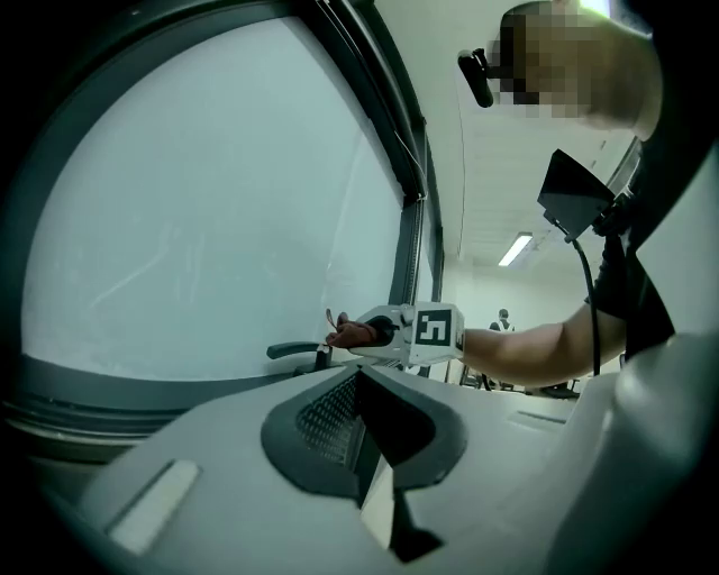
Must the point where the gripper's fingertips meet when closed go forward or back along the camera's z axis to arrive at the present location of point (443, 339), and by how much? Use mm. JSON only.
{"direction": "forward", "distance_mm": 96}

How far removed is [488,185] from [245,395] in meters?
2.494

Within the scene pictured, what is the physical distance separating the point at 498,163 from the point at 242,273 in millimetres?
2277

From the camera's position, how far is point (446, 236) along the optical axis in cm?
270.3

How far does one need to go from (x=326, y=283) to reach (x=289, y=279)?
0.305 ft

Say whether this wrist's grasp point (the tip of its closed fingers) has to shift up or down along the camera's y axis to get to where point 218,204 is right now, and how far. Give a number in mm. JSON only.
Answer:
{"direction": "up", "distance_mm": 148}

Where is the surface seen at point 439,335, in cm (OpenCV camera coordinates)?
(10.6, 6.7, 21.3)

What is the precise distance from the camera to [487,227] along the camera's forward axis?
2.316 metres

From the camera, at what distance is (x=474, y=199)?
1835 millimetres

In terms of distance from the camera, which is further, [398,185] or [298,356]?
[398,185]

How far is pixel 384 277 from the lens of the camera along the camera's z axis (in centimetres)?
62.5

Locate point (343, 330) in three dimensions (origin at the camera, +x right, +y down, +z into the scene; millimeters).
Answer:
(-31, 78, 283)

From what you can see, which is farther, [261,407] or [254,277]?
[254,277]

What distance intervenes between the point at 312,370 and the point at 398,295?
0.480 m

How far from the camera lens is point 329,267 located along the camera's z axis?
0.347 metres

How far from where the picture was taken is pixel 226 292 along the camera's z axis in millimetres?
175

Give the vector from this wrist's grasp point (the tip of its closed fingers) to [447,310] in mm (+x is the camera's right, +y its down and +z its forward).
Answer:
(113, -18, 112)

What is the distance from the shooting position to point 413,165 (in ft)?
1.895

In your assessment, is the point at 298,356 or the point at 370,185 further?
the point at 370,185

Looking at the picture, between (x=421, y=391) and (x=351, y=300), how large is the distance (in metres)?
0.363

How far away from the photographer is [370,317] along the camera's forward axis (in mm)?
315

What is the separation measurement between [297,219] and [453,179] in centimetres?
201.6

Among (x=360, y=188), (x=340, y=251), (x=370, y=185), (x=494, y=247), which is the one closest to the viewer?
(x=340, y=251)

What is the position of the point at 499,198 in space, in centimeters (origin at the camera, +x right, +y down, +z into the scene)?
(177.7, -112.8, 169.1)

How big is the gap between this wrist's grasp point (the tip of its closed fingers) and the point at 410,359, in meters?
0.135

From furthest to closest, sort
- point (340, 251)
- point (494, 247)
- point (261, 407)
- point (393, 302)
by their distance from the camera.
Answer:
point (494, 247)
point (393, 302)
point (340, 251)
point (261, 407)

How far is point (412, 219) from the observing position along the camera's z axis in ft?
2.389
